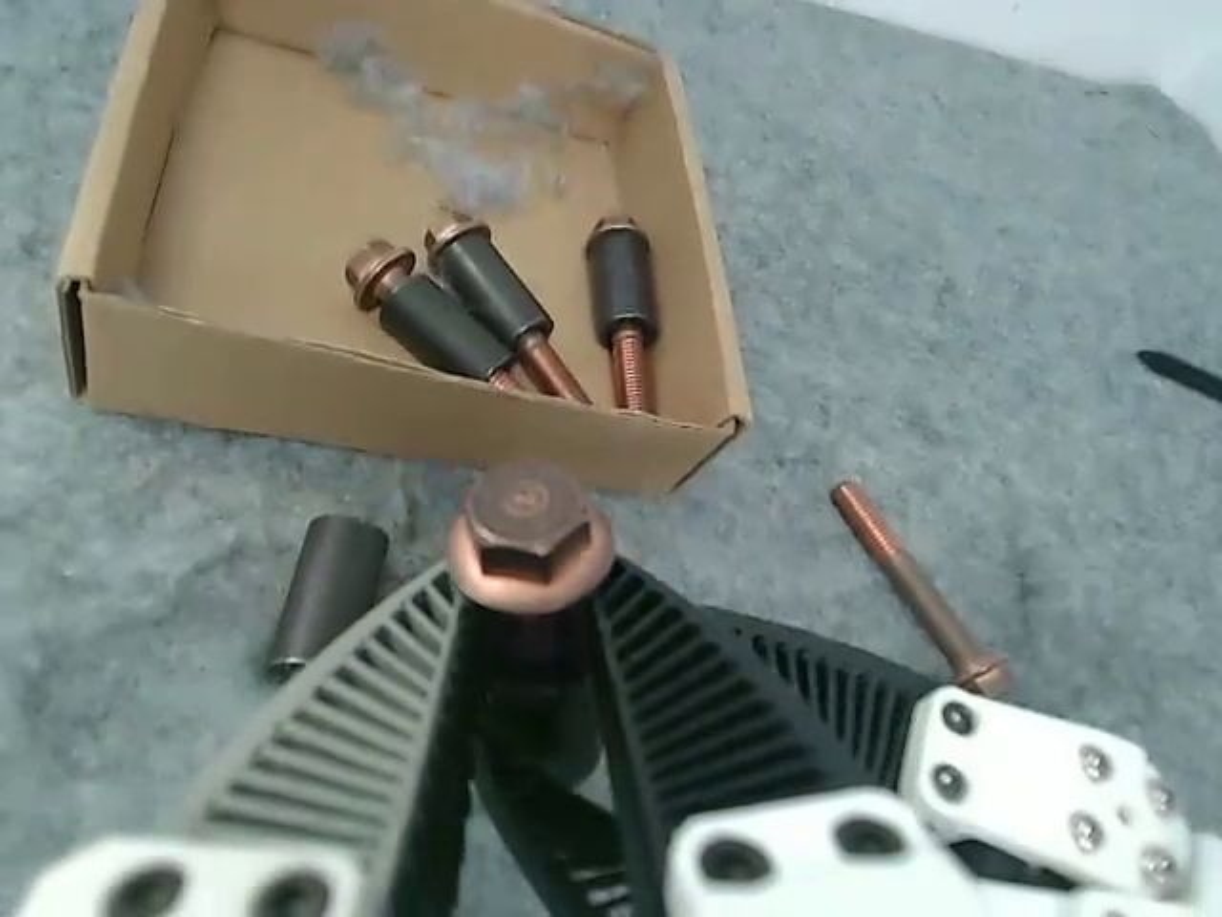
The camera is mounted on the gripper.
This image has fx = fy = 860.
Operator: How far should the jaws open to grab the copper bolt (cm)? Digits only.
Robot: 2.0
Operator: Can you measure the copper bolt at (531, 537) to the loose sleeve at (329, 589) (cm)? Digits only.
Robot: 6.3
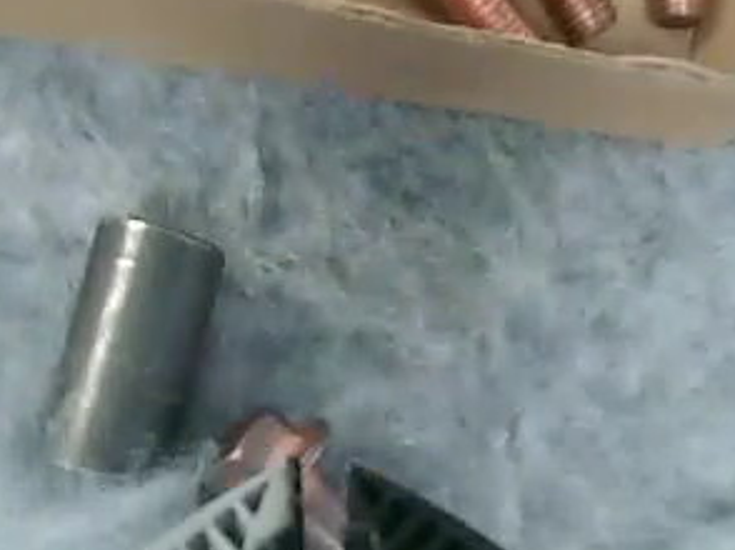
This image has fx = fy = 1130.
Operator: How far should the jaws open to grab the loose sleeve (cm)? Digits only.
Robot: 1.6
